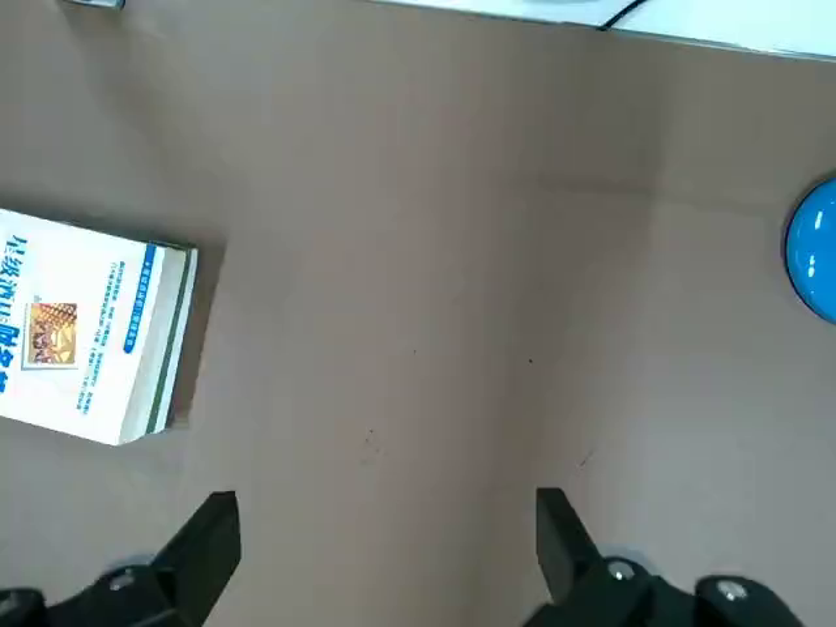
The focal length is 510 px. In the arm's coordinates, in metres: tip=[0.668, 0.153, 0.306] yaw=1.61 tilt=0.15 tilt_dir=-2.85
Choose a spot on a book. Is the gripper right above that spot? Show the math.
Book: at (94, 303)
Going straight down, the gripper lands at: (424, 386)
Error right in the image ≈ -0.270 m
Error up in the image ≈ 0.075 m
Image right, in the arm's axes = (cos(yaw), sin(yaw)) = (cos(1.61), sin(1.61)) = (-0.039, 0.999)
Image up, in the arm's axes = (-sin(yaw), cos(yaw)) = (-0.999, -0.039)
Move = error right × image right + error up × image up = -0.270 × (-0.039, 0.999) + 0.075 × (-0.999, -0.039) = (-0.064, -0.273) m
New position = tip + move = (0.668, 0.153) + (-0.064, -0.273) = (0.604, -0.120) m
Distance to move = √((-0.064)² + (-0.273)²) = 0.280 m
Lined up (within 0.02 m)? 0.280 ≥ 0.02, so no
